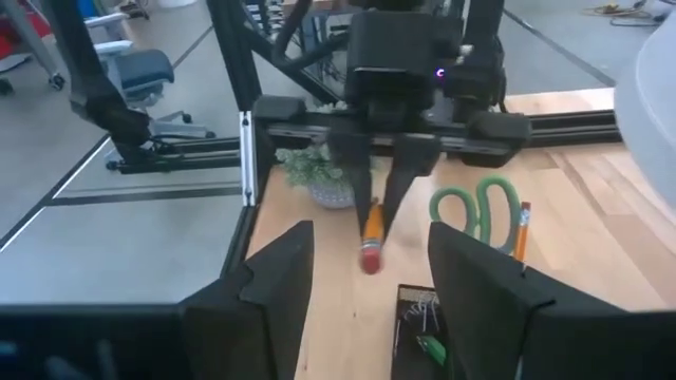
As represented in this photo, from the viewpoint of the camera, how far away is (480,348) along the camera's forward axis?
0.072 meters

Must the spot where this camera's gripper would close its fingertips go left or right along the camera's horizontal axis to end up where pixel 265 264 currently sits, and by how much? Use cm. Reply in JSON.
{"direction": "left", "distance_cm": 2.7}

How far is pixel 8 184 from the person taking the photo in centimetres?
207.0

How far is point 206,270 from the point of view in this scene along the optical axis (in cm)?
146.1

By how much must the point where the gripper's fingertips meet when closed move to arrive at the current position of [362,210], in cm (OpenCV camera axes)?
(0.6, -0.4, 12.1)

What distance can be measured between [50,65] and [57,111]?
623 millimetres

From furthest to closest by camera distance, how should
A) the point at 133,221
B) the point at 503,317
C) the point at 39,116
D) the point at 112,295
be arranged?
1. the point at 39,116
2. the point at 133,221
3. the point at 112,295
4. the point at 503,317

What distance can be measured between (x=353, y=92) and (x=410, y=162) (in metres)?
0.059

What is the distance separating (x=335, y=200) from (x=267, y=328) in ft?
1.386

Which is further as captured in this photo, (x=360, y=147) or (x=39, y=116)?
(x=39, y=116)

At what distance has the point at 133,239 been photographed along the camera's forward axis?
163.0cm

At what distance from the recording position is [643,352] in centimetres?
3.9

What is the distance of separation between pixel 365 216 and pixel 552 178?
428 mm

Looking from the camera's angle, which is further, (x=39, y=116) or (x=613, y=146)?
(x=39, y=116)

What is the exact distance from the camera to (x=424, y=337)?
1.104 feet

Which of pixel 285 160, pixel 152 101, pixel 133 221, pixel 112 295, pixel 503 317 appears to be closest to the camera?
pixel 503 317

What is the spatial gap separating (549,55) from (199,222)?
2713 millimetres

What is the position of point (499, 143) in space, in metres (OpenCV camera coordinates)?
(0.110, -0.032, 0.234)

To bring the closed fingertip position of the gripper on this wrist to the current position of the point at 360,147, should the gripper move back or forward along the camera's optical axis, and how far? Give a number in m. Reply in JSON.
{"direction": "forward", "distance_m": 0.122}

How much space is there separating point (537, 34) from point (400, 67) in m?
3.404

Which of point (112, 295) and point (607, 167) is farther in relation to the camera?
point (112, 295)

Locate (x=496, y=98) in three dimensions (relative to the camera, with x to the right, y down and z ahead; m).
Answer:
(0.243, -0.139, 0.523)

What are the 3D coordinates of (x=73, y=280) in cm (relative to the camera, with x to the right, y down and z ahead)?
(-114.9, 39.5, 147.1)

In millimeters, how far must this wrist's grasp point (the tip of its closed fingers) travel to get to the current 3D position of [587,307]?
60

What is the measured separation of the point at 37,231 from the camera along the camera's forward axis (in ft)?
5.646

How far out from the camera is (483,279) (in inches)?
2.87

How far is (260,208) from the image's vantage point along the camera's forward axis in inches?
21.20
